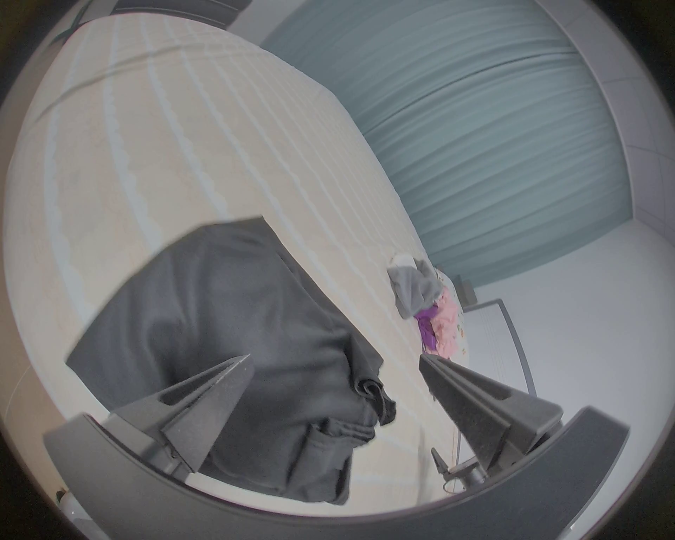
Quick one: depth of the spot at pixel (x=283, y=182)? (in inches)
The spot at pixel (x=283, y=182) sits about 10.2 in away.
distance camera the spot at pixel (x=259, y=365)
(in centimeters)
About 13.7 cm.
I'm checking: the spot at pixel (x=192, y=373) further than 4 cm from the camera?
yes
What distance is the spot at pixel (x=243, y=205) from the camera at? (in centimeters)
About 19.1 cm.
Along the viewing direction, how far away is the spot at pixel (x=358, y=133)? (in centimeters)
93.8 cm.
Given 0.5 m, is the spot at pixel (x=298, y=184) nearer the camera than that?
yes
